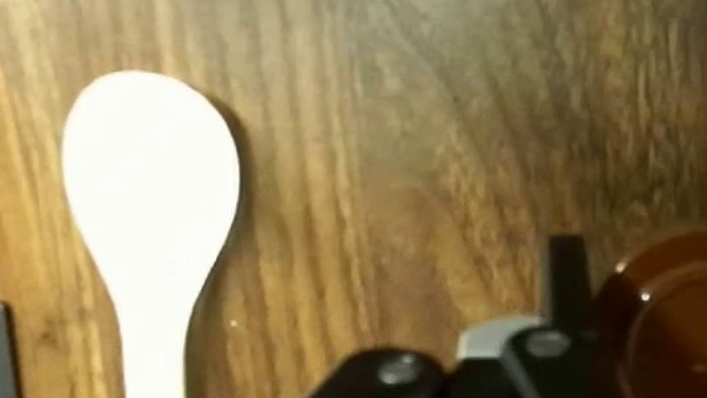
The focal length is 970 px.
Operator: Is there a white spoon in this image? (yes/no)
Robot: Yes.
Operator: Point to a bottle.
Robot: Not in the image.
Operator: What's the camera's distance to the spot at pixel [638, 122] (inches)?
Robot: 8.2
